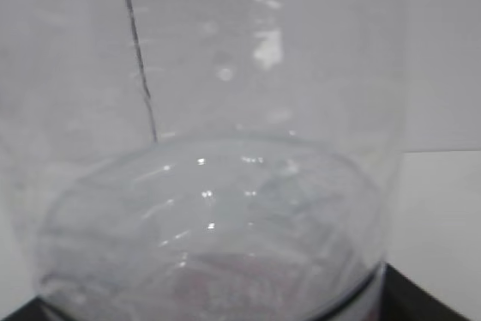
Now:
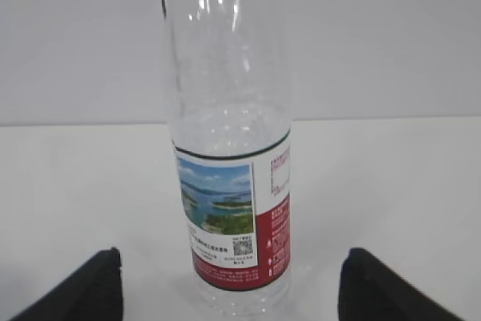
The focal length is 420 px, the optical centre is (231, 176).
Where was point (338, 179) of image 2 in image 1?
[393, 251]
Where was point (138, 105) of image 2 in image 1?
[92, 135]
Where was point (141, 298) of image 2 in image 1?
out of view
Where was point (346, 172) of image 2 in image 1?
[404, 237]
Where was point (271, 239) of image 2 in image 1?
out of view
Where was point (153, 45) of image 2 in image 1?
[109, 51]
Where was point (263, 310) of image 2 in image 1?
out of view
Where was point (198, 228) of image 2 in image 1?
out of view
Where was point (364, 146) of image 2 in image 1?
[422, 193]
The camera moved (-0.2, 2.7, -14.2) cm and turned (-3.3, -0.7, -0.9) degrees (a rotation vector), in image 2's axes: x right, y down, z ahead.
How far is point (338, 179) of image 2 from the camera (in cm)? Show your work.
Same point in image 1: (393, 251)
Lens distortion: small
Corrected for the turn = (393, 251) rotated by (3.3, 0.7, 0.9) degrees = (396, 229)
Shift in x = 396 - 338 = 58 px
Pixels from centre = 396 - 231 = 165 px
Depth = (focal length * move right - pixels from centre * move ahead) / shift = (420 * (-0.2) - 165 * (-14.2)) / 58 = (-84 - (-2343)) / 58 = 2259 / 58 = 38.9 cm
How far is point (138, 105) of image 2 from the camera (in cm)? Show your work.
Same point in image 1: (92, 135)
Lens distortion: small
Corrected for the turn = (92, 135) rotated by (3.3, 0.7, 0.9) degrees = (98, 108)
Shift in x = 98 - 138 = -40 px
Pixels from centre = 98 - 231 = -133 px
Depth = (focal length * move right - pixels from centre * move ahead) / shift = (420 * (-0.2) - (-133) * (-14.2)) / (-40) = (-84 - 1888.6) / (-40) = -1972.6 / (-40) = 49.3 cm
